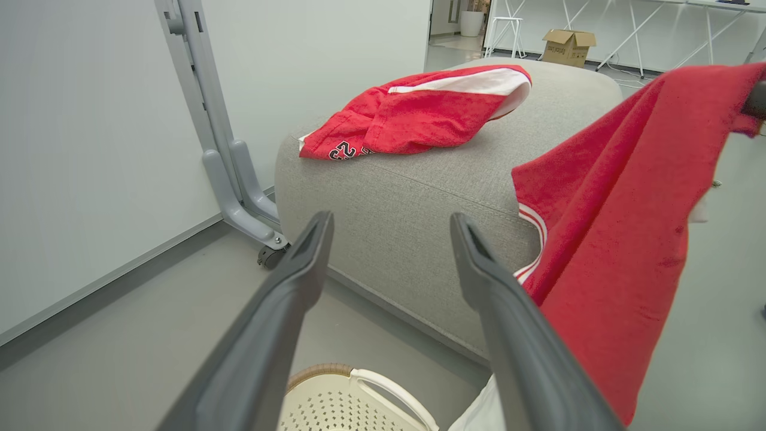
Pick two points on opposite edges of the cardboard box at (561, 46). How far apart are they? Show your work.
Actual span: about 36.2 cm
Edges: (545, 44), (588, 50)
Span in the image = sqrt((588 - 545)^2 + (50 - 44)^2) = 43 px
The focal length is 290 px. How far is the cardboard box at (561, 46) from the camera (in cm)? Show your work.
Depth = focal length * actual span / span in the image = 290 * 36.2 / 43 = 244.1 cm
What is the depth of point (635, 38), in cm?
248.5
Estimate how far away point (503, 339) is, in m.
0.066
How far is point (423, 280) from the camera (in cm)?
39.7
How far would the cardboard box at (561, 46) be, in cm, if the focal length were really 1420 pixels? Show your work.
Depth = focal length * actual span / span in the image = 1420 * 36.2 / 43 = 1195.4 cm
